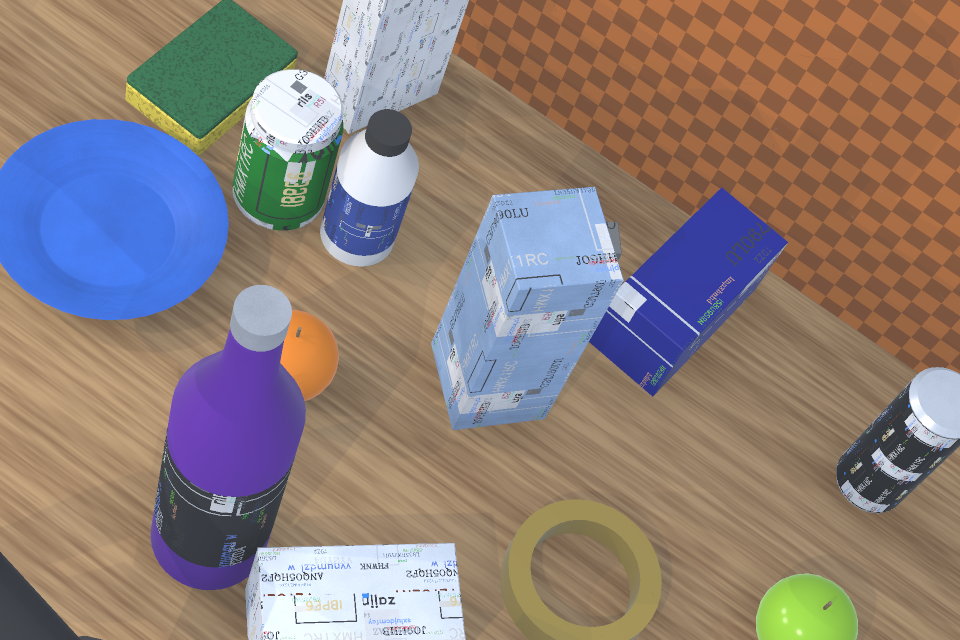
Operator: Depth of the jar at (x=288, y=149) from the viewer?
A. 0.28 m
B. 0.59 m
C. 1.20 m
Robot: C.
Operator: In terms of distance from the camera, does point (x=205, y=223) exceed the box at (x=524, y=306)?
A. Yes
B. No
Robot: A.
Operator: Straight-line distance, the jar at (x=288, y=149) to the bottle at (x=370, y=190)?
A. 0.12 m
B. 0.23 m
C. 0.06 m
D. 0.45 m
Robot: C.
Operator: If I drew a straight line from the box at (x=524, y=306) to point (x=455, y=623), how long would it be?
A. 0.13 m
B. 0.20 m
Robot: B.
